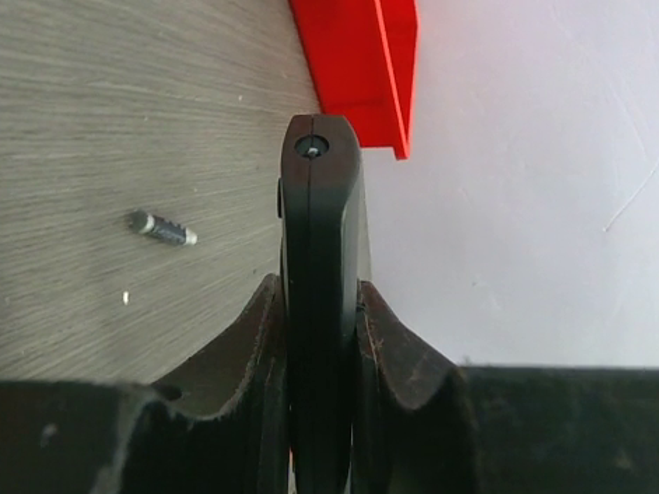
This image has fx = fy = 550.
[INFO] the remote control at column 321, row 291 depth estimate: 0.093 m.
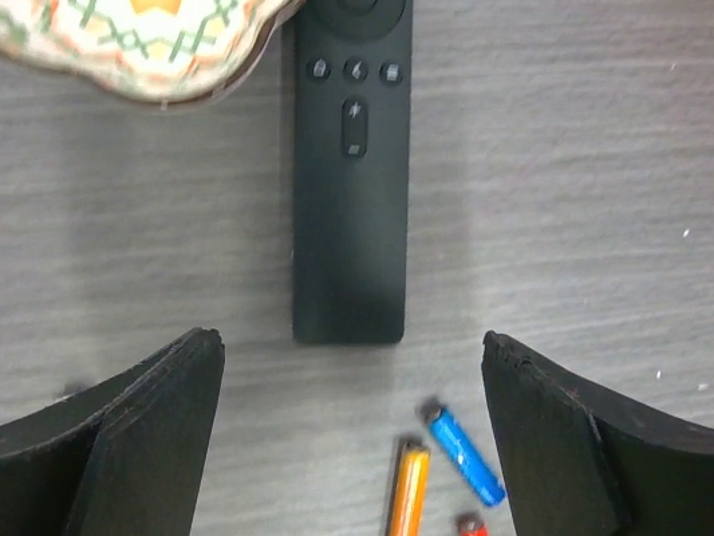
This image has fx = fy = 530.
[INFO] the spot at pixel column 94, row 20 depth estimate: 0.163 m.
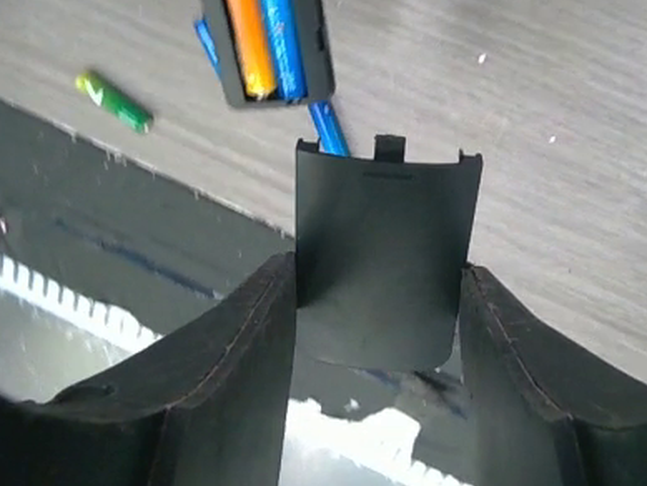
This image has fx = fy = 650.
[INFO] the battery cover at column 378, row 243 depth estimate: 0.137 m.
